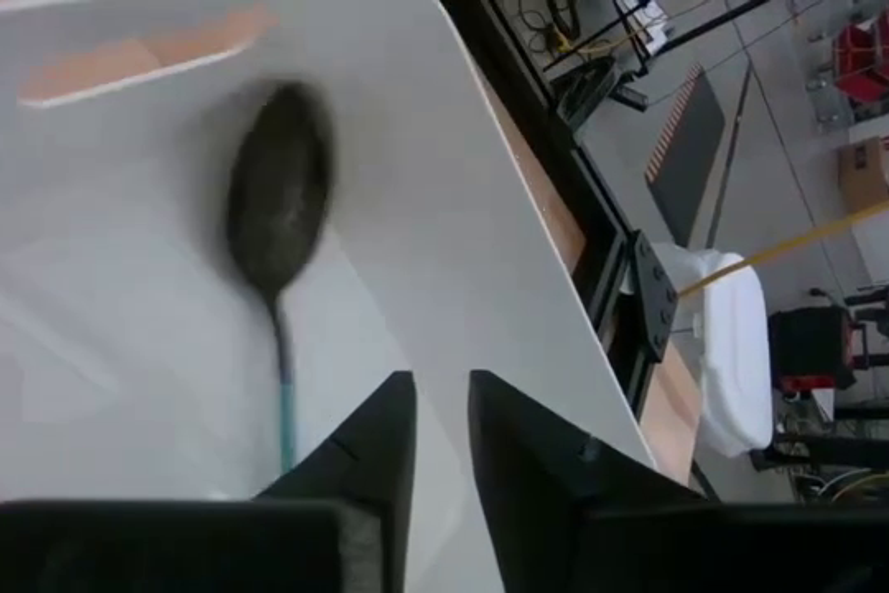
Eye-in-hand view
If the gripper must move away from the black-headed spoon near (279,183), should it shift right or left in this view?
right

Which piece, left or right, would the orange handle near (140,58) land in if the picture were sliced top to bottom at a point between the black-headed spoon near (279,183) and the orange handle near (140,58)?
left

